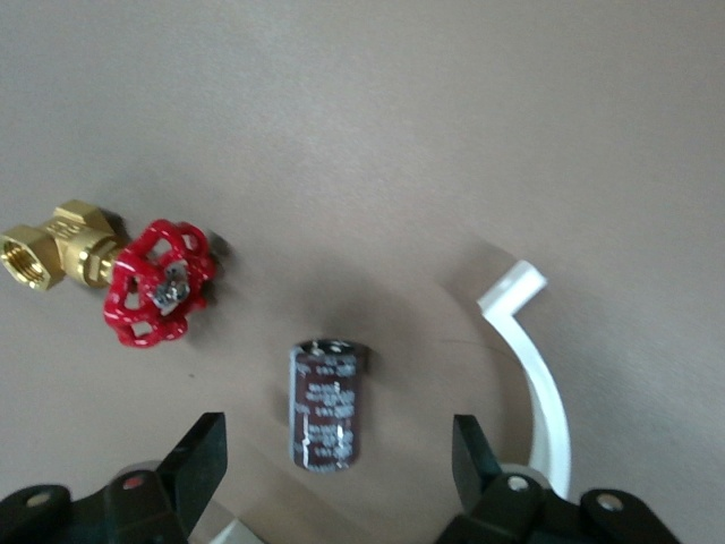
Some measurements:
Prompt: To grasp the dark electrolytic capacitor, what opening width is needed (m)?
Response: roughly 0.027 metres

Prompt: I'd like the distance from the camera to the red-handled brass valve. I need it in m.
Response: roughly 0.153 metres

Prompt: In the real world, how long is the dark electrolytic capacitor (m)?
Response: roughly 0.052 metres

